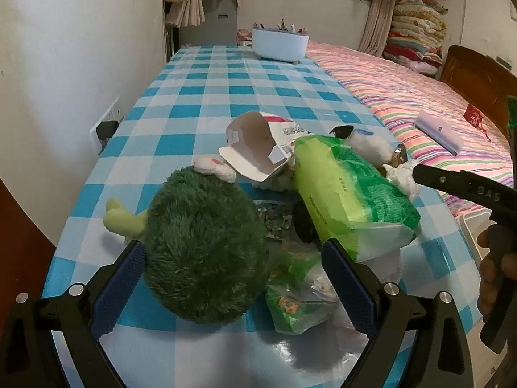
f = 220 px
Would the green snack bag at (351, 203) mostly fit inside a crop of the image's left half?

No

The green snack bag at (351, 203) would end up on which side, left or right, if the picture were turned through 360°?

Right

